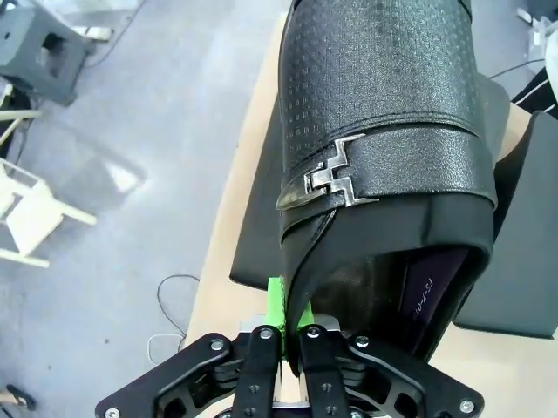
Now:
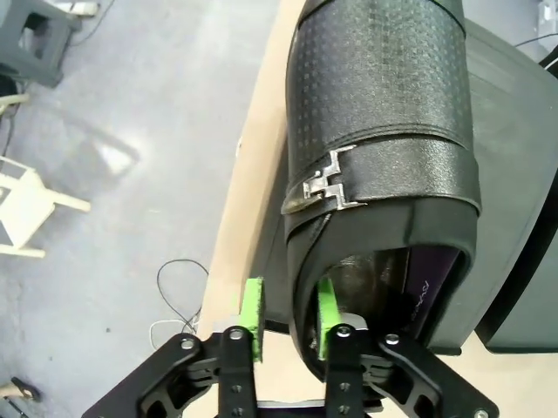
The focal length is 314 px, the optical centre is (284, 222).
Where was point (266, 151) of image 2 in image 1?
[255, 153]
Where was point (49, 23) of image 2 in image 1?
[64, 44]
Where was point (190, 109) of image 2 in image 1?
[195, 133]
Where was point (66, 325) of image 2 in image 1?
[66, 335]
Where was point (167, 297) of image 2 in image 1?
[166, 311]
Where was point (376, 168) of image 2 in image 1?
moved
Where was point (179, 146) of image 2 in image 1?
[183, 168]
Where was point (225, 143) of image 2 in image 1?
[226, 166]
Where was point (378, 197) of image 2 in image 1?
moved
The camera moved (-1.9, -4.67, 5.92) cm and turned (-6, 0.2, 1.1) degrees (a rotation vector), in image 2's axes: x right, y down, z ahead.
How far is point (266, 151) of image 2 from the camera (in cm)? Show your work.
Match in image 1: (255, 153)
Lens distortion: small
Without the rotation = (255, 153) rotated by (6, -0.2, -1.1) degrees = (251, 118)
Shift in y = 118 - 151 = -33 px
Pixels from centre = 118 - 222 = -104 px
Depth = (focal length × move down - pixels from centre × move ahead) / shift = (314 × (-4.67) - (-104) × 5.92) / (-33) = (-1466.38 - (-615.68)) / (-33) = -850.7 / (-33) = 25.8 cm
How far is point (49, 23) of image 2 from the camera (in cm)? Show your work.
Match in image 1: (64, 44)
Lens distortion: too large to triangulate
Depth by eye ≈ 77.0 cm
